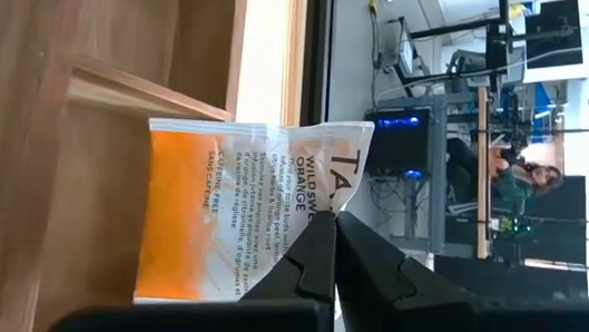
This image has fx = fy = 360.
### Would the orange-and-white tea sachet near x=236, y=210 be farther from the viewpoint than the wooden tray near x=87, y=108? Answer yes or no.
no

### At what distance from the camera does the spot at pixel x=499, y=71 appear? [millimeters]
That's 2591 mm.

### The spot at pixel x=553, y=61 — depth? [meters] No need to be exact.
Roughly 2.55 m.

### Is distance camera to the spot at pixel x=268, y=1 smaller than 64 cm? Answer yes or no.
yes

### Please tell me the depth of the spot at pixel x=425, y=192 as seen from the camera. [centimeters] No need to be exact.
I'd say 269 cm.

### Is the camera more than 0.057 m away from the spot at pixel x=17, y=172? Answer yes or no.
yes

